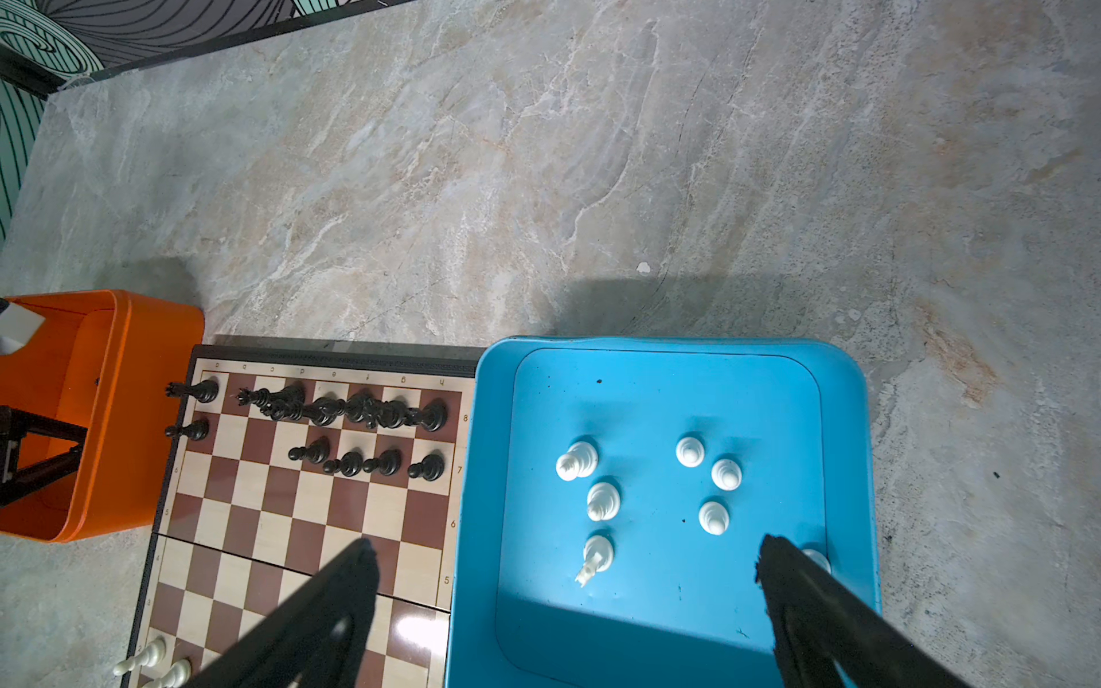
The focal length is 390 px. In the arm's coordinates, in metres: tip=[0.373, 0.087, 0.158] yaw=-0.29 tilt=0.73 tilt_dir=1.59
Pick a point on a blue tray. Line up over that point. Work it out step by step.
Blue tray: at (667, 622)
Spot straight below the gripper: (626, 482)
Error right in the picture ≈ 0.020 m
Error up in the picture ≈ -0.069 m
Picture right, in the arm's axes = (cos(yaw), sin(yaw)) = (cos(-0.29), sin(-0.29)) = (0.958, -0.286)
Picture up, in the arm's axes = (-sin(yaw), cos(yaw)) = (0.286, 0.958)
Move = error right × picture right + error up × picture up = 0.020 × (0.958, -0.286) + (-0.069) × (0.286, 0.958) = (-0.001, -0.072) m
Goal = tip + move = (0.373, 0.087) + (-0.001, -0.072) = (0.372, 0.015) m
Distance to move = √((-0.001)² + (-0.072)²) = 0.072 m
Lined up before the move (within 0.02 m)? 0.072 ≥ 0.02, so no
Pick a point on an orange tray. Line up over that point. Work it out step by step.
Orange tray: at (139, 340)
Spot straight below the gripper: (626, 482)
Error right in the picture ≈ -0.388 m
Error up in the picture ≈ 0.098 m
Picture right, in the arm's axes = (cos(yaw), sin(yaw)) = (cos(-0.29), sin(-0.29)) = (0.958, -0.286)
Picture up, in the arm's axes = (-sin(yaw), cos(yaw)) = (0.286, 0.958)
Move = error right × picture right + error up × picture up = -0.388 × (0.958, -0.286) + 0.098 × (0.286, 0.958) = (-0.344, 0.205) m
Goal = tip + move = (0.373, 0.087) + (-0.344, 0.205) = (0.029, 0.292) m
Distance to move = √((-0.344)² + 0.205²) = 0.400 m
Lined up before the move (within 0.02 m)? 0.400 ≥ 0.02, so no
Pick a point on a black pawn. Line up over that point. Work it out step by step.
Black pawn: at (430, 469)
Spot straight below the gripper: (626, 482)
Error right in the picture ≈ -0.122 m
Error up in the picture ≈ 0.006 m
Picture right, in the arm's axes = (cos(yaw), sin(yaw)) = (cos(-0.29), sin(-0.29)) = (0.958, -0.286)
Picture up, in the arm's axes = (-sin(yaw), cos(yaw)) = (0.286, 0.958)
Move = error right × picture right + error up × picture up = -0.122 × (0.958, -0.286) + 0.006 × (0.286, 0.958) = (-0.115, 0.041) m
Goal = tip + move = (0.373, 0.087) + (-0.115, 0.041) = (0.258, 0.128) m
Distance to move = √((-0.115)² + 0.041²) = 0.122 m
Lined up before the move (within 0.02 m)? 0.122 ≥ 0.02, so no
